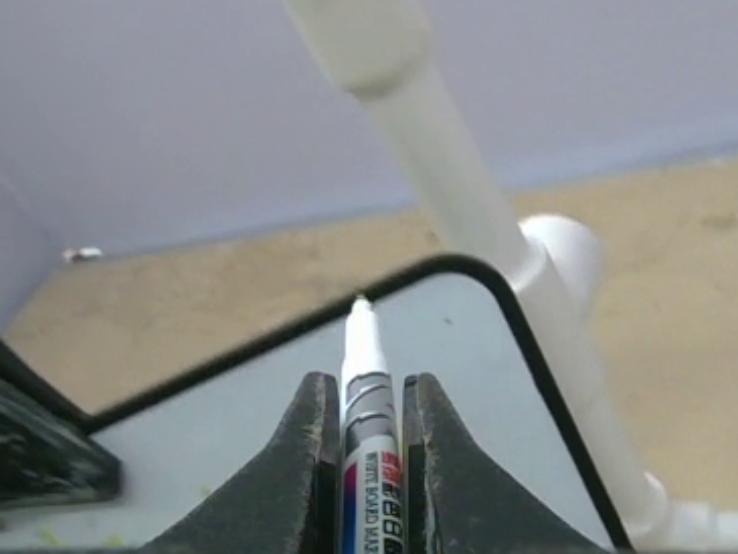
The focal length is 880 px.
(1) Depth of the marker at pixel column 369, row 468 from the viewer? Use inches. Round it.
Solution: 5in from the camera.
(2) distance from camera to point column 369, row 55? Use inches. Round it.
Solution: The depth is 10in.
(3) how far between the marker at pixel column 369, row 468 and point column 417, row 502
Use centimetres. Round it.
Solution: Around 1cm, point to point.
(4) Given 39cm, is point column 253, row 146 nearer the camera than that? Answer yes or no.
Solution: No
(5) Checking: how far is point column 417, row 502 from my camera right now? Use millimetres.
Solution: Close to 110mm.
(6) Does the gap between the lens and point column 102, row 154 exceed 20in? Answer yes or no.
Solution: Yes
